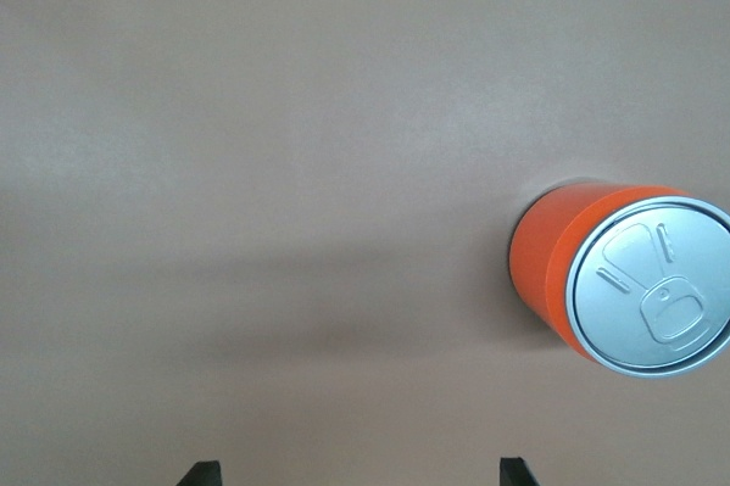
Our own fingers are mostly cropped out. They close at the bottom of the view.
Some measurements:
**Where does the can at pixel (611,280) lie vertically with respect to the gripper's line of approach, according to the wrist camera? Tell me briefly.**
4.3cm up in the wrist view.

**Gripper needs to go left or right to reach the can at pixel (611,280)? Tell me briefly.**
For the can at pixel (611,280), it's right.

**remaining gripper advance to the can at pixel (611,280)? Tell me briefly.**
Around 24.9cm to go.

